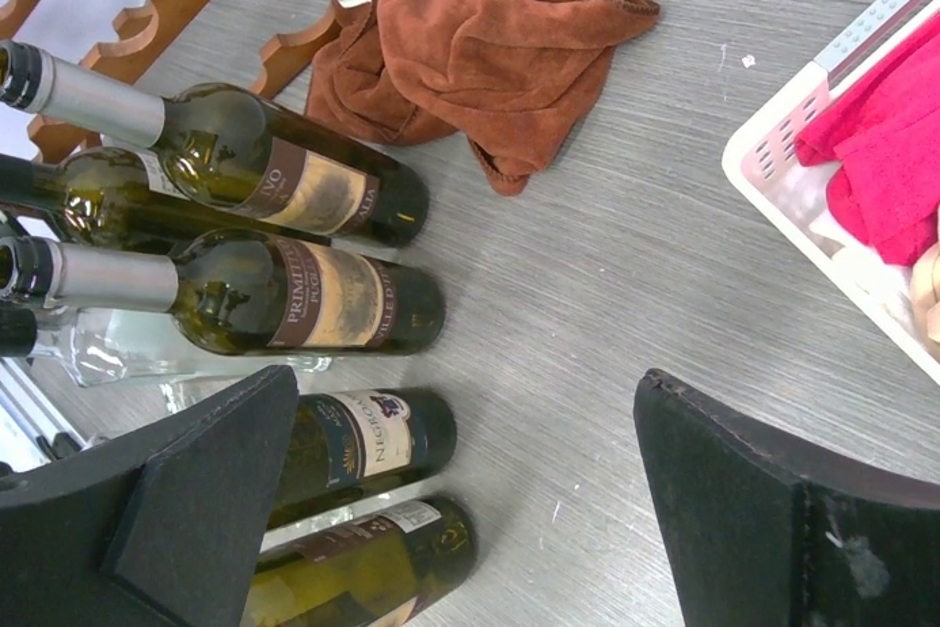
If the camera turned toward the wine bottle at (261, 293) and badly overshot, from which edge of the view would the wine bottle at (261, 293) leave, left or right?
Right

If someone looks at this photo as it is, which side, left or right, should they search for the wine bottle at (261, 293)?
Left

